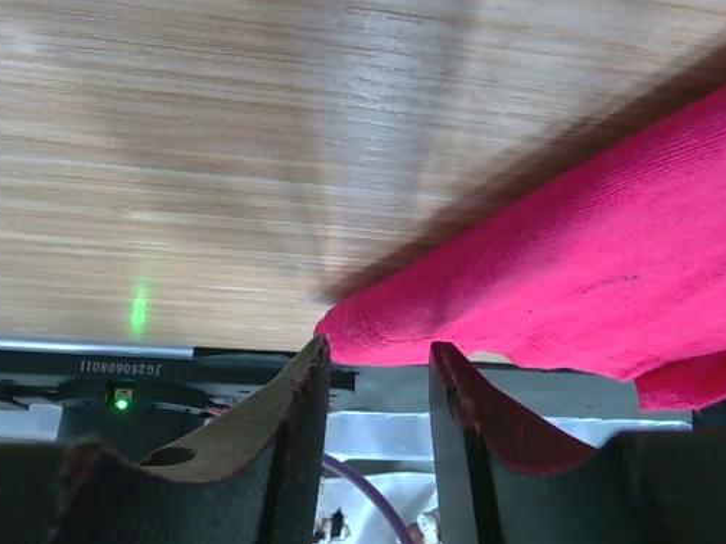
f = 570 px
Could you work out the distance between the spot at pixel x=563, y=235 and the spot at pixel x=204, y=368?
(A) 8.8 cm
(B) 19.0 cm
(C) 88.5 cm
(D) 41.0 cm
B

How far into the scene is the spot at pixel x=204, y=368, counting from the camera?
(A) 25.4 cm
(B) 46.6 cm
A

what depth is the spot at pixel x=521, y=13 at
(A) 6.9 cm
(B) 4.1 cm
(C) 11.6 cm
A

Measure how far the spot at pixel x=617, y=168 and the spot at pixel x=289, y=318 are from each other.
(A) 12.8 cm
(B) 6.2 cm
A

